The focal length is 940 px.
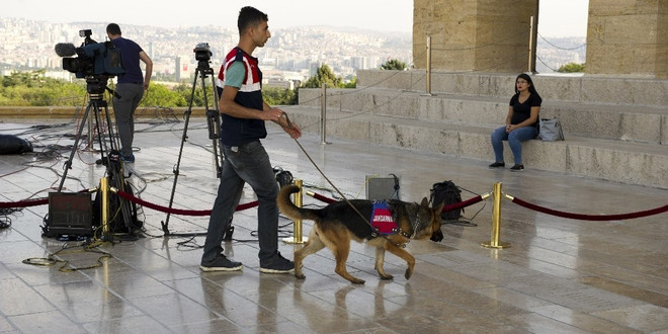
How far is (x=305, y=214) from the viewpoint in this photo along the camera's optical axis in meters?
6.26

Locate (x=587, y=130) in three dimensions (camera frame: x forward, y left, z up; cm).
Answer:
(1325, -355, 52)

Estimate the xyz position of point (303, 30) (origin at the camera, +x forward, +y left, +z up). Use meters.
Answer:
(51.34, 1.68, 7.40)

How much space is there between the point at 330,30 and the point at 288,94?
2395 centimetres

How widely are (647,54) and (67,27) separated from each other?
109ft

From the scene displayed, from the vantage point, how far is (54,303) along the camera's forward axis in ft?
19.3

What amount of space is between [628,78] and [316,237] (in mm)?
9129

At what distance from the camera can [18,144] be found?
45.7 ft

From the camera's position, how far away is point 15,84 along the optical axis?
995 inches

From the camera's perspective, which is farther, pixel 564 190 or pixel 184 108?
pixel 184 108

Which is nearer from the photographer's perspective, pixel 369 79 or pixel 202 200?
pixel 202 200

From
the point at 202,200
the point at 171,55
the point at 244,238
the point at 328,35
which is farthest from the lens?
the point at 328,35

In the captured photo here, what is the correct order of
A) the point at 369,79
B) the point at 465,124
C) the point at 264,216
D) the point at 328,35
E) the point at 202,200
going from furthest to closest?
the point at 328,35 > the point at 369,79 > the point at 465,124 > the point at 202,200 > the point at 264,216

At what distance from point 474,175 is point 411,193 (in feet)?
6.13

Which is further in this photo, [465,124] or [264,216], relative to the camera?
[465,124]

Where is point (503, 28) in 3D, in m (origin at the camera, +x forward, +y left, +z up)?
(17.41, -3.12, 2.54)

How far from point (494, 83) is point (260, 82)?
9.95 m

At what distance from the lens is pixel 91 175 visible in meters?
11.8

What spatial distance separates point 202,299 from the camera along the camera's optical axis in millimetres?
6016

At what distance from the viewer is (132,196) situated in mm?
7605

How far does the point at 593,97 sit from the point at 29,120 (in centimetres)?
1175

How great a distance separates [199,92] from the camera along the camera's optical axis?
27.5 meters

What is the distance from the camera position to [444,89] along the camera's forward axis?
17.0 meters
